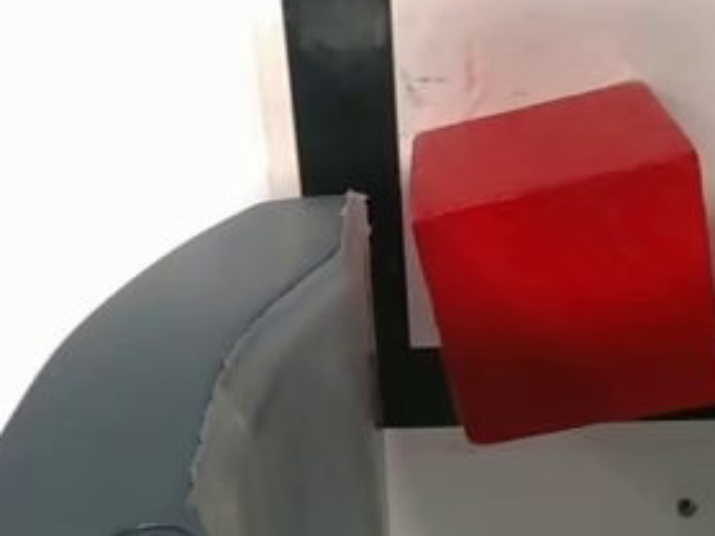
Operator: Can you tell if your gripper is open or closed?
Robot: I can't tell for sure, because only one grey finger is clearly in view.
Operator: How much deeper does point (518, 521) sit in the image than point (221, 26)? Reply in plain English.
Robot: The depth gap between point (221, 26) and the farther point (518, 521) is 3.8 cm.
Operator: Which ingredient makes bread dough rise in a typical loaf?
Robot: Yeast
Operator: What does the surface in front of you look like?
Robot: It is a whitish surface marked with thick black lines.
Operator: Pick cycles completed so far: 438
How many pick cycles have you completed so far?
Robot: I have completed 438 pick cycles so far.
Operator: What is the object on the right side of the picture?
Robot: A red cube
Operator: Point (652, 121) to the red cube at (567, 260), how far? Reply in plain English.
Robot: distance from point (652, 121) to the red cube at (567, 260) is roughly 2.6 cm
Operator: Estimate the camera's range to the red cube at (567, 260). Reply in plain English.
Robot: The distance from the camera to the red cube at (567, 260) comes out to 14.0 cm.
